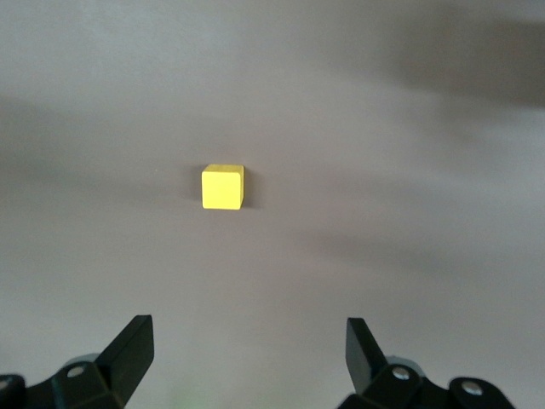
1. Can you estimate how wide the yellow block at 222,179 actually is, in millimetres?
It's about 53 mm across.
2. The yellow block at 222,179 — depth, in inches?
Maybe 16.6 in.
